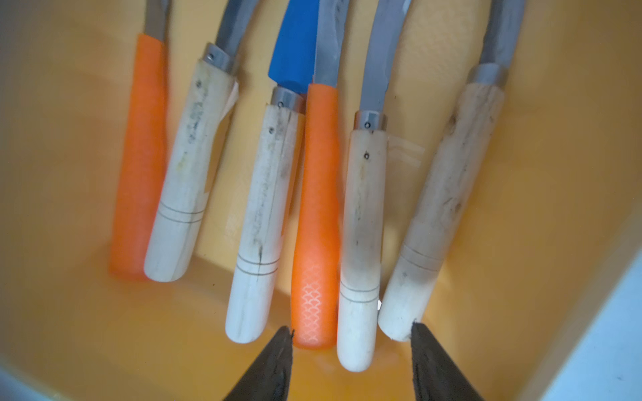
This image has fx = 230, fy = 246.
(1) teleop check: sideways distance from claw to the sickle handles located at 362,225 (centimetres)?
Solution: Right 1.3 cm
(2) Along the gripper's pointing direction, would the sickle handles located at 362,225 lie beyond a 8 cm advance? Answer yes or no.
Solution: No
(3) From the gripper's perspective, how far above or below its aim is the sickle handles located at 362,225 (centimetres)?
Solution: Up 2.7 cm
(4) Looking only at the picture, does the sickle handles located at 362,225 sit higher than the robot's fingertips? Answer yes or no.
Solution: Yes
